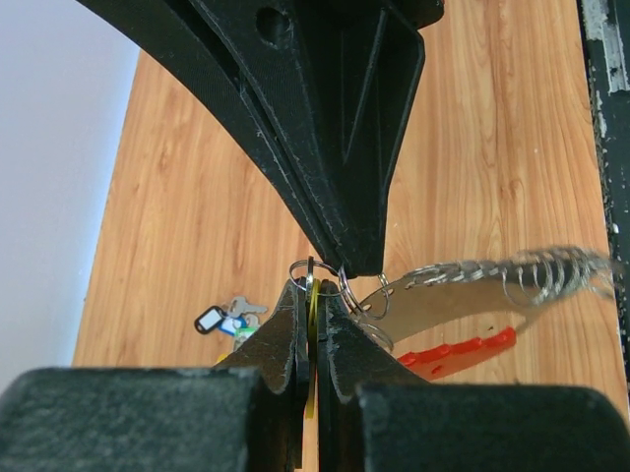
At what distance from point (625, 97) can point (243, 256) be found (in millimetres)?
384

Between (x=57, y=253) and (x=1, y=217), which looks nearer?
(x=1, y=217)

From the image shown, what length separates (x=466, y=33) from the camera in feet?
1.325

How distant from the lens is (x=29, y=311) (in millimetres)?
644

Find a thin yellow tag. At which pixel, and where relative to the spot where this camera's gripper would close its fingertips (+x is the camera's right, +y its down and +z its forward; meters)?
[312, 315], offset (0.000, 0.002, -0.036)

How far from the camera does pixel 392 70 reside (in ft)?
0.458

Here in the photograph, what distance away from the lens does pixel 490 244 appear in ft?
1.101

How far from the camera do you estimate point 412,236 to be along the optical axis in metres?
0.377

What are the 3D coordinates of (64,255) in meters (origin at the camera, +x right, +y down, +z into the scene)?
(-0.411, 0.032, 0.694)

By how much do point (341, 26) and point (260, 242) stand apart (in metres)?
0.378

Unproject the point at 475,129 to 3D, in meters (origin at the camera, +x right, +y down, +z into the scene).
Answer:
(0.141, -0.093, 0.371)

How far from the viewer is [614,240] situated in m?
0.286

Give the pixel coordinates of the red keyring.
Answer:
[463, 352]

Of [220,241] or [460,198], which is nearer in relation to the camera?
[460,198]

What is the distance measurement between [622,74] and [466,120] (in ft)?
0.380

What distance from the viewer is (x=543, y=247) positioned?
31.3cm

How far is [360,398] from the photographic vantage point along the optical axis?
0.039 meters

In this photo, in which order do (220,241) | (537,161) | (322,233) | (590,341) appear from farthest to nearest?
(220,241), (537,161), (590,341), (322,233)

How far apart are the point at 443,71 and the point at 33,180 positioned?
63.0cm
